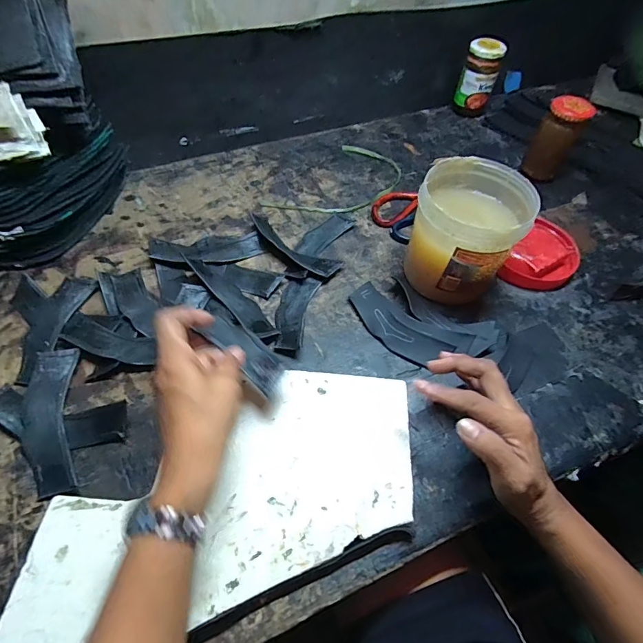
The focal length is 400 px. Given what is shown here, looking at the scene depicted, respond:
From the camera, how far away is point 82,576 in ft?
0.98

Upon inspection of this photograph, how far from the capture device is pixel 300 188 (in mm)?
607

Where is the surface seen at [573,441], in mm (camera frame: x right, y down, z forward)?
(253, 121, 400)

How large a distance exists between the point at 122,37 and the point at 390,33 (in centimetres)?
41.3

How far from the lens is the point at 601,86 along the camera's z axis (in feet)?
2.71

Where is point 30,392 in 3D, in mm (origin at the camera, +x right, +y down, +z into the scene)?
(-283, 69, 387)

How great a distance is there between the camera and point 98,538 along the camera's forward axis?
310 millimetres

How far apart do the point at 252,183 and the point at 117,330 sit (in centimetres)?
30.4

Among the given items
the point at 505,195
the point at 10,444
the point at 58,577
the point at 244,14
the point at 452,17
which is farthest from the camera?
the point at 452,17

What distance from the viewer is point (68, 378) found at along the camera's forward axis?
0.40 metres

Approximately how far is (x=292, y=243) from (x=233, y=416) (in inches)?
11.98

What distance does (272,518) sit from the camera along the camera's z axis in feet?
1.07

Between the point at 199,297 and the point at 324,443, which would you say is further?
the point at 199,297

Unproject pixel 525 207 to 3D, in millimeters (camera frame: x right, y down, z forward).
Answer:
(222, -124, 432)

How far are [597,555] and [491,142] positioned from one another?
643 mm

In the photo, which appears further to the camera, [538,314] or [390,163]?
[390,163]

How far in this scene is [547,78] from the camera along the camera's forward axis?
939 millimetres

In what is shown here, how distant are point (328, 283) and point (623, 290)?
0.38m

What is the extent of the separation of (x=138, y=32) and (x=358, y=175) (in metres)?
0.36

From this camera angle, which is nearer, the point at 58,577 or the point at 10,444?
the point at 58,577

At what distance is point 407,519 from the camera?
0.33 meters

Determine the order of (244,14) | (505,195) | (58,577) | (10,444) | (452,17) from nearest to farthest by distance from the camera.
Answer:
1. (58,577)
2. (10,444)
3. (505,195)
4. (244,14)
5. (452,17)

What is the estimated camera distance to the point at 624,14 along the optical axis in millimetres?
742
